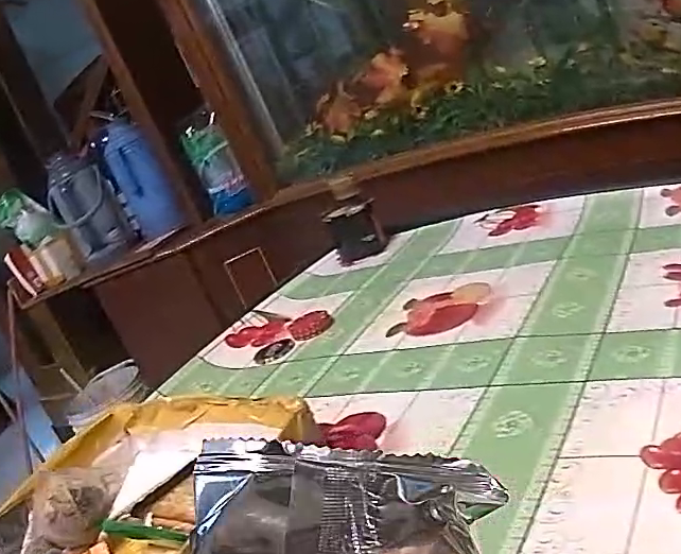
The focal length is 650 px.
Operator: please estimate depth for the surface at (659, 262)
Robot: 0.46 meters, roughly.
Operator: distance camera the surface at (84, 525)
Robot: Looks like 0.31 meters.
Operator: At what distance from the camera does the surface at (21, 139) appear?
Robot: The surface at (21, 139) sits about 2.19 meters away.
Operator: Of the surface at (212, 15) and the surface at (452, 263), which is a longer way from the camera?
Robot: The surface at (212, 15), by depth.
